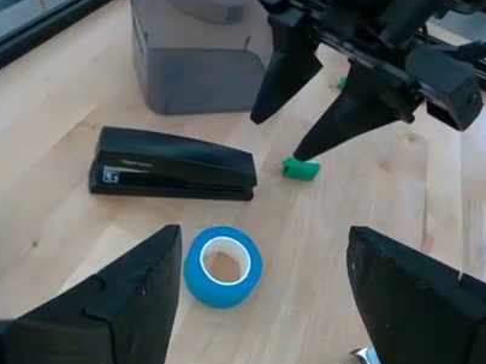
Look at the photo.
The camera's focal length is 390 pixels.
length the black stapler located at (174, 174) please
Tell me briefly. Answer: Physically, the black stapler located at (174, 174) is about 5.7 in in length.
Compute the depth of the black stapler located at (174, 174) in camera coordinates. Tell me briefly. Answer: The black stapler located at (174, 174) sits 13.7 in from the camera.
